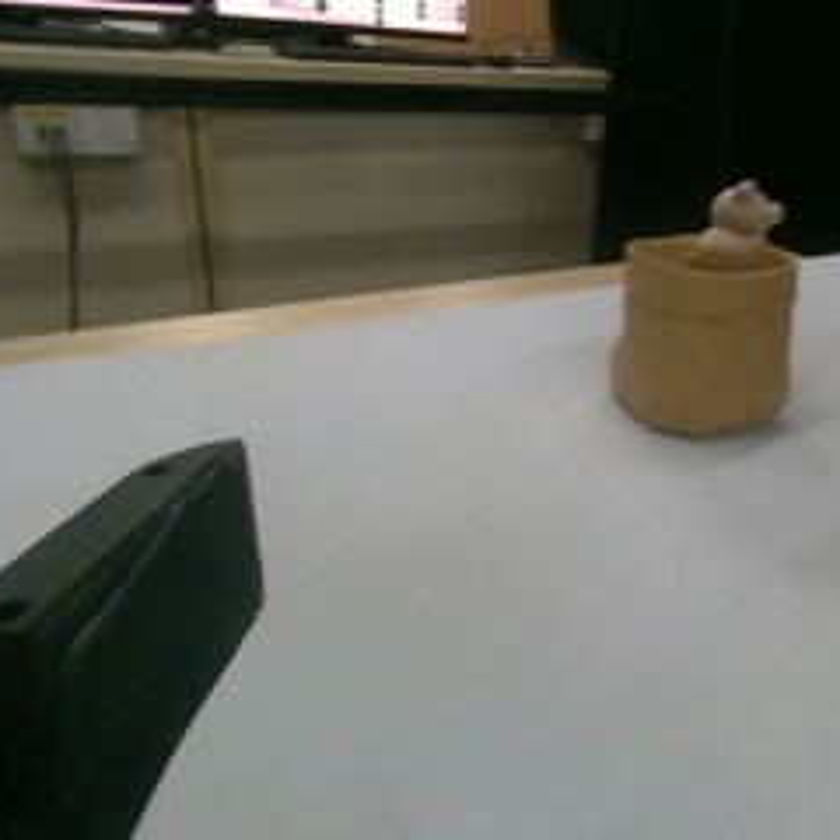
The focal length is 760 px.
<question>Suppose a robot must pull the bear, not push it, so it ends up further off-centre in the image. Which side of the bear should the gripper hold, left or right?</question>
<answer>Right</answer>
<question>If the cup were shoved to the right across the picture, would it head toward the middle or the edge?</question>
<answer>The edge</answer>
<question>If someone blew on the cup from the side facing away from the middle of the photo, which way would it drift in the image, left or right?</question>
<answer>Left</answer>
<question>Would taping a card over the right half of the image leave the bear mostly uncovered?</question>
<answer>No</answer>
